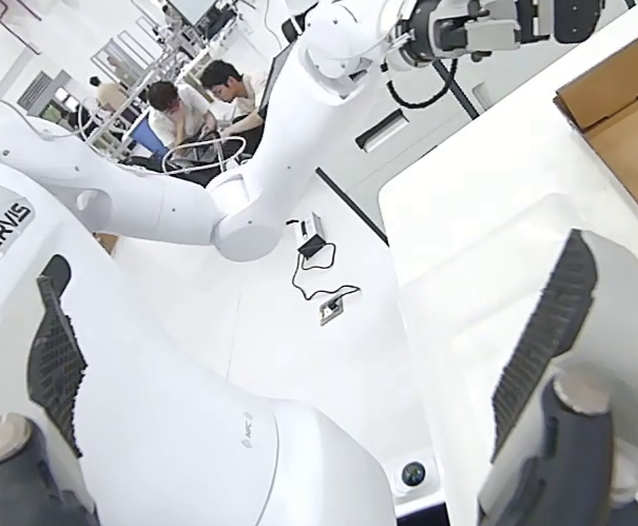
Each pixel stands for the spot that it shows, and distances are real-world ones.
Q: distance between pixel x=536, y=91 and pixel x=341, y=481?
Answer: Roughly 648 mm.
How far off is pixel x=279, y=511 from whoever took this picture?
Answer: That's 464 mm.
Any idea how far pixel x=353, y=50 is from pixel x=392, y=422?
Answer: 1320 mm
